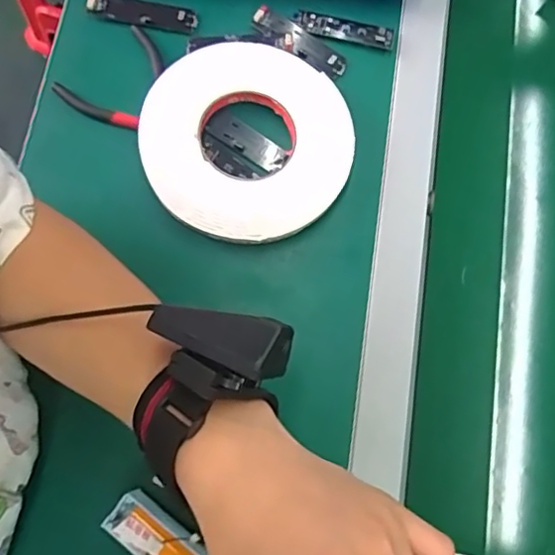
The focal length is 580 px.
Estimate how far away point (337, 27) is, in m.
0.521
